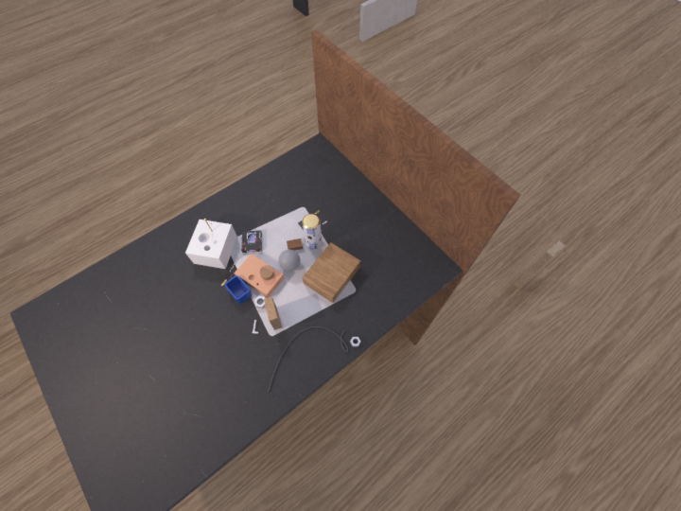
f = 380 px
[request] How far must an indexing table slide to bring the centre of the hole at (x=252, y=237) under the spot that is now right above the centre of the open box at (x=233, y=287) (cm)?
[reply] 18.6
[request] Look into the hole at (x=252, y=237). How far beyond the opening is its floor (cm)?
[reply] 1.2
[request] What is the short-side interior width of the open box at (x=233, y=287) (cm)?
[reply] 4.1
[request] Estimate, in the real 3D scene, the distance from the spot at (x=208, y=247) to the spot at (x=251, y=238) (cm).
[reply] 13.9
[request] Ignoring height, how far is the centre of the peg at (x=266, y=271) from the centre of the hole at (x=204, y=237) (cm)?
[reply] 22.1
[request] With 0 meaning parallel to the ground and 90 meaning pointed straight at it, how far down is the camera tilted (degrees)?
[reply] 63
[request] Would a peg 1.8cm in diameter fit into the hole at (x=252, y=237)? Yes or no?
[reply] yes
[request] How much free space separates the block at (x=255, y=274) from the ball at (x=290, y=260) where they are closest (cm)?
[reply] 1.3
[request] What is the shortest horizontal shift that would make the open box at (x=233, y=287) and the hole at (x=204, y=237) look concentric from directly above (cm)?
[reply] 18.6
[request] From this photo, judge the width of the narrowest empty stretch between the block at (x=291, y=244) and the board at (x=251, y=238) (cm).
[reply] 8.2
